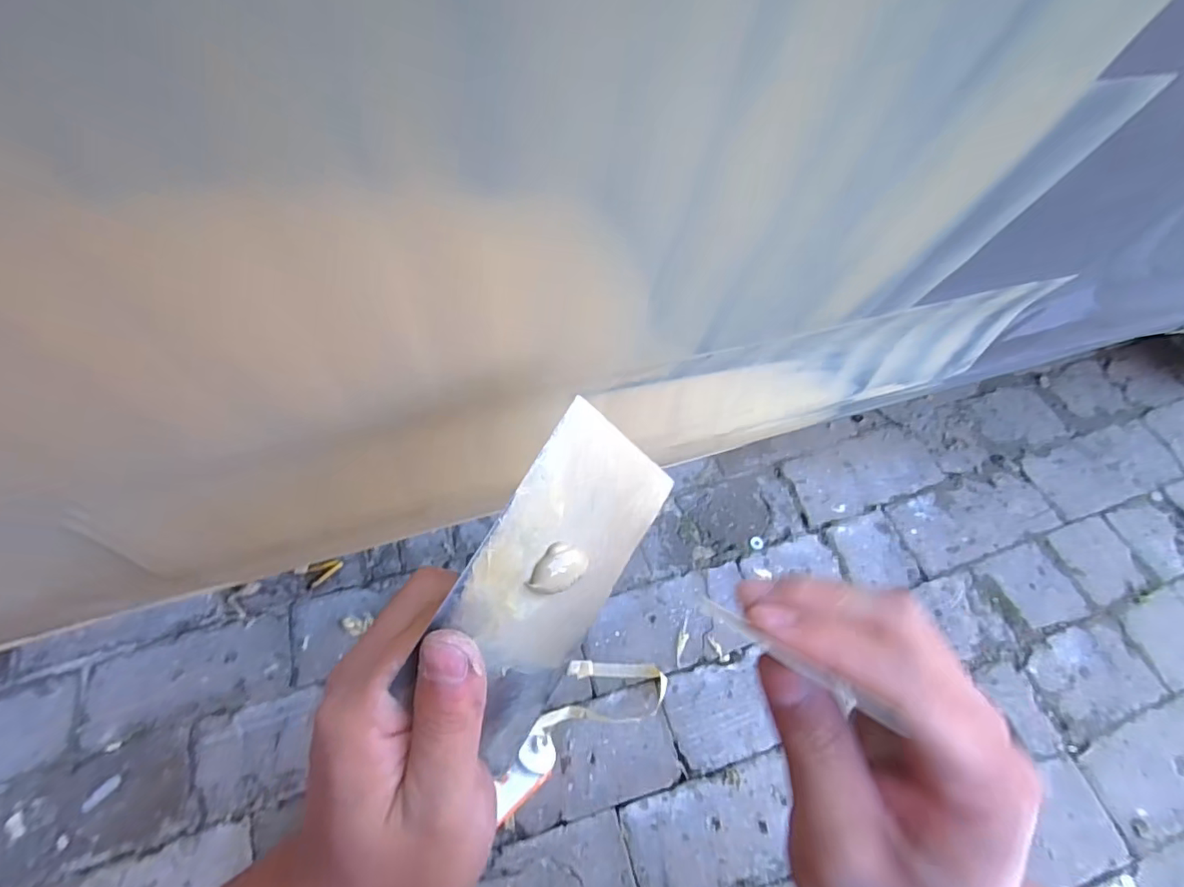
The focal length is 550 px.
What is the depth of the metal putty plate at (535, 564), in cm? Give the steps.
Endpoints: (651, 460), (480, 756)
Real span ≈ 13.7 cm
Span in the image = √((651 − 480)² + (756 − 460)²) = 342 px
Distance = focal length × real span / span in the image = 550 × 13.7 / 342 = 22.0 cm
